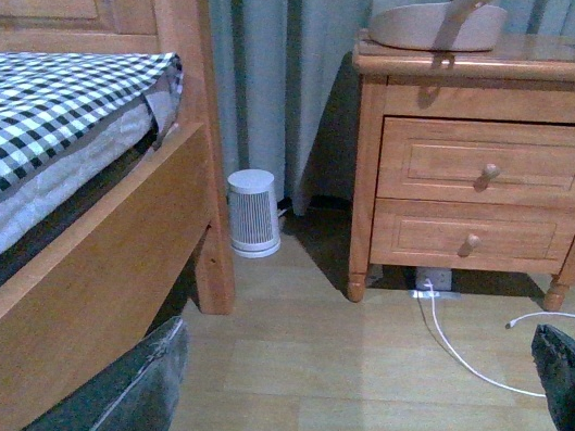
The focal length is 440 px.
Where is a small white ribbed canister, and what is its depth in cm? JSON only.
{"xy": [254, 212], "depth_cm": 104.2}
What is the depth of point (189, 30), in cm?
62.2
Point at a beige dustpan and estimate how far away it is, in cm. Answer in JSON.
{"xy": [439, 23], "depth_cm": 65.3}
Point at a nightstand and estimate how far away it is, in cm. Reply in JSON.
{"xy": [485, 185], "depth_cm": 78.6}
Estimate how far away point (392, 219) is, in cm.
84.2
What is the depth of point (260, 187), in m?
1.02
